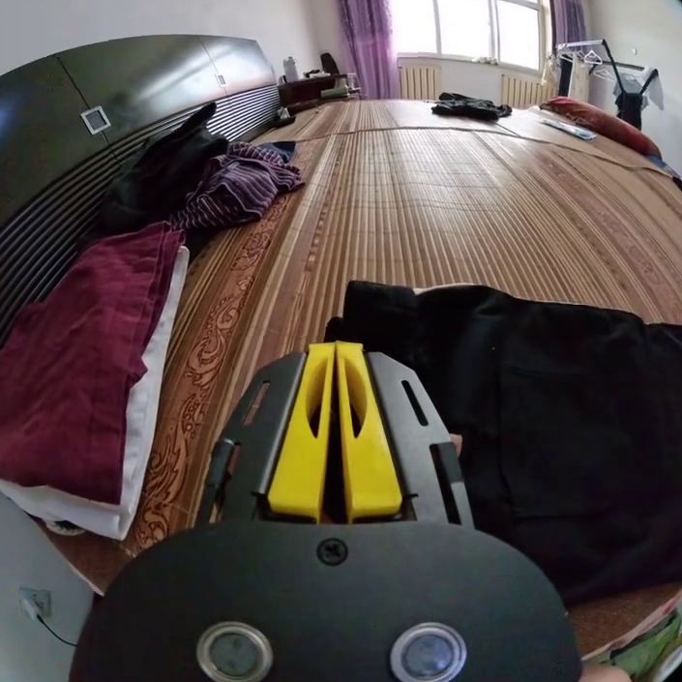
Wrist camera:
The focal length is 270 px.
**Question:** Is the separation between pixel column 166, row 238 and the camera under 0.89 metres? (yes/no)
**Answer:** yes

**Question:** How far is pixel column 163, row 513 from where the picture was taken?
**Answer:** Pixel column 163, row 513 sits about 26.6 centimetres away.

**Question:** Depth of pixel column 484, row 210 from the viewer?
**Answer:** About 59.5 centimetres from the camera.

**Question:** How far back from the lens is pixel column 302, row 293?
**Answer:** Roughly 47.5 centimetres.

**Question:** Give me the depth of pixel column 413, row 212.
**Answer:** 60.7 centimetres.

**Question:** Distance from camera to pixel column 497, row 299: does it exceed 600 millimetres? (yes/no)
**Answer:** no

